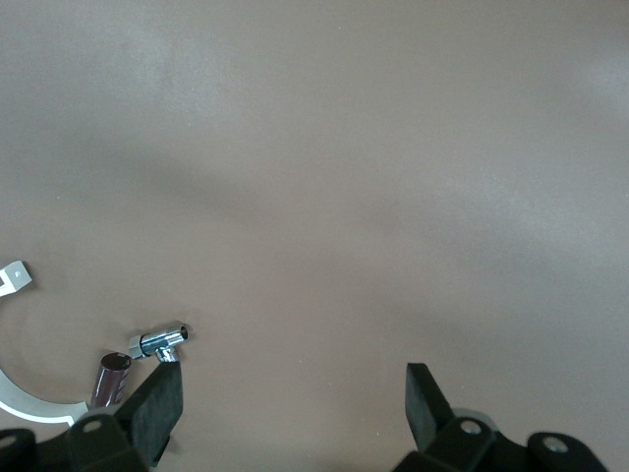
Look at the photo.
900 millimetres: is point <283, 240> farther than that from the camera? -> no
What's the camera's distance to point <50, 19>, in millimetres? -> ~339 millimetres
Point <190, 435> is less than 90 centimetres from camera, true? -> yes
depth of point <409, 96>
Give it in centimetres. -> ~34.7 centimetres
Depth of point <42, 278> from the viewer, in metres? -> ~0.399 metres
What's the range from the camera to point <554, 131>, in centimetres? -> ~35.0 centimetres
